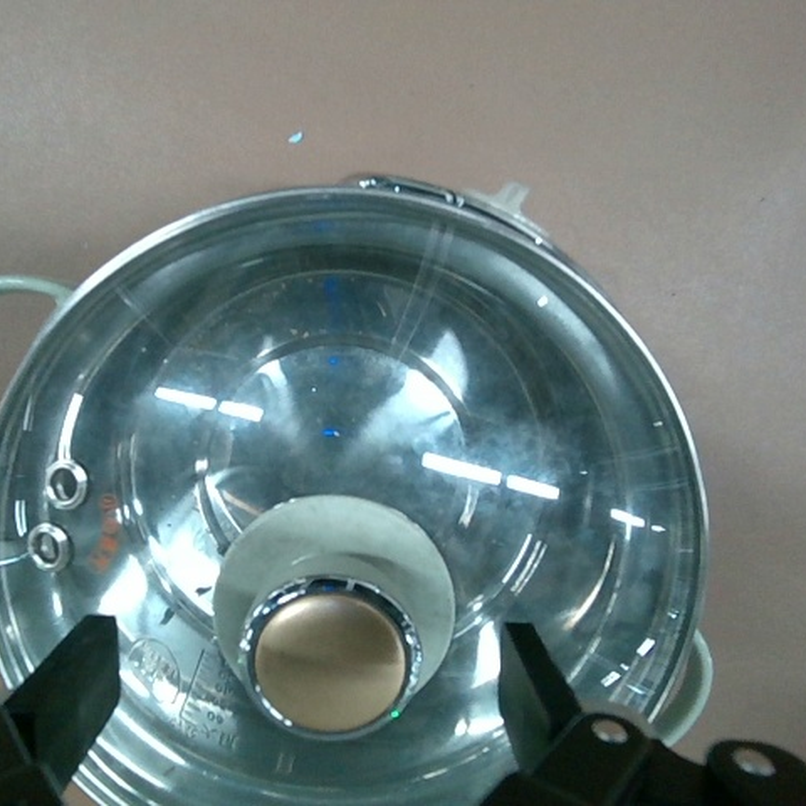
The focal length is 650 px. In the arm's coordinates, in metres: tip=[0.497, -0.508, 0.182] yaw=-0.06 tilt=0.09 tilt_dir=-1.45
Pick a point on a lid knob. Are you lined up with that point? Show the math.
Lid knob: at (328, 652)
Where the gripper would land: (310, 656)
Offset right in the picture ≈ 0.005 m
Offset up in the picture ≈ 0.006 m
Picture right, in the arm's axes = (cos(yaw), sin(yaw)) = (cos(-0.06), sin(-0.06)) = (0.998, -0.060)
Picture up, in the arm's axes = (-sin(yaw), cos(yaw)) = (0.060, 0.998)
Move = offset right * picture right + offset up * picture up = 0.005 * (0.998, -0.060) + 0.006 * (0.060, 0.998) = (0.005, 0.006) m
New position = tip + move = (0.497, -0.508) + (0.005, 0.006) = (0.502, -0.502) m
Length of the move = sqrt(0.005^2 + 0.006^2) = 0.008 m
Lined up (within 0.02 m)? 0.008 < 0.02, so yes
